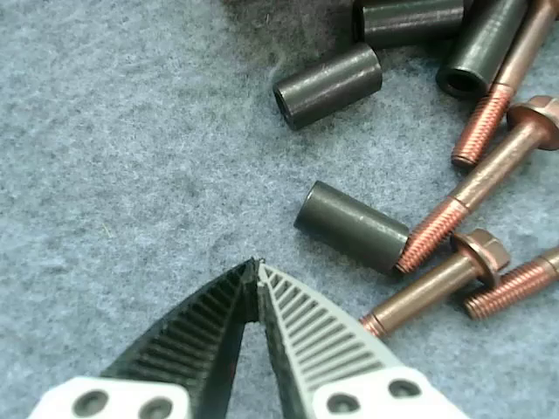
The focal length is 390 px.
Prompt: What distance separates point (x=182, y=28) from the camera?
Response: 149mm.

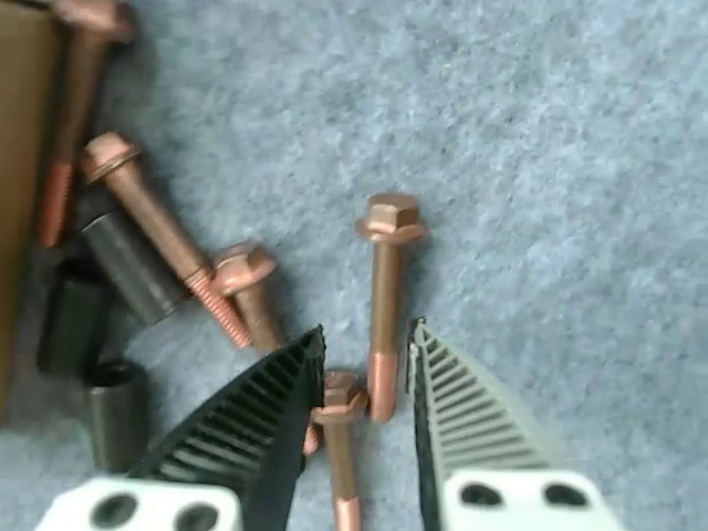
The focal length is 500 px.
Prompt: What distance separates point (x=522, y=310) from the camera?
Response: 154mm.

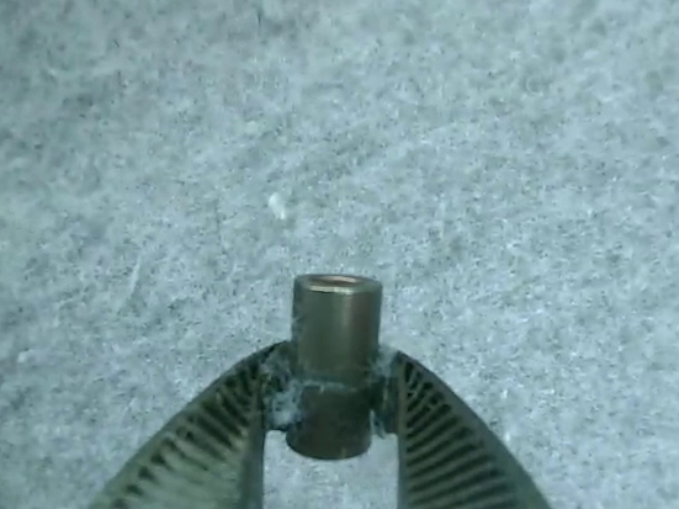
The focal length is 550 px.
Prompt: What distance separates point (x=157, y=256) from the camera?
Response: 190mm.

